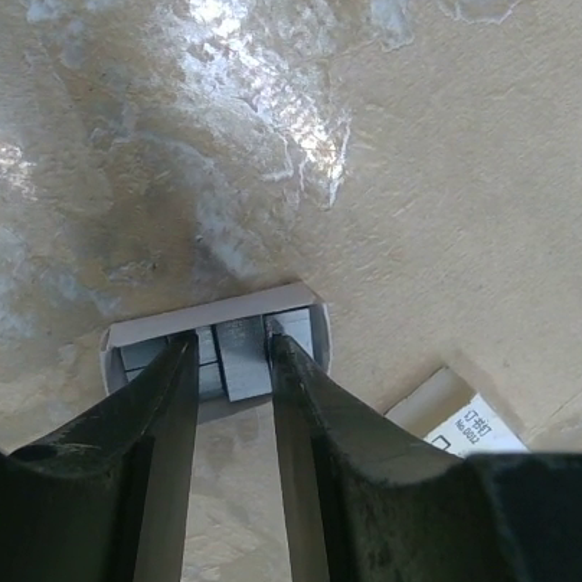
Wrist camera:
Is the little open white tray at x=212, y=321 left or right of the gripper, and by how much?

From here, 0.5cm to the left.

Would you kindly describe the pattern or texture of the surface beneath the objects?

It is a tan, slightly rough surface with uneven whitish patches and some shiny reflections.

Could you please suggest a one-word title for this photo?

Staples

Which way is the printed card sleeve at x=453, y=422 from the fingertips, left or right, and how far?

6.6cm to the right to line up with the printed card sleeve at x=453, y=422.

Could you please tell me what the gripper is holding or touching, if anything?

Its two dark fingers are on either side of a silvery-grey block in the small open tray, though it isn't clear whether they are gripping it.

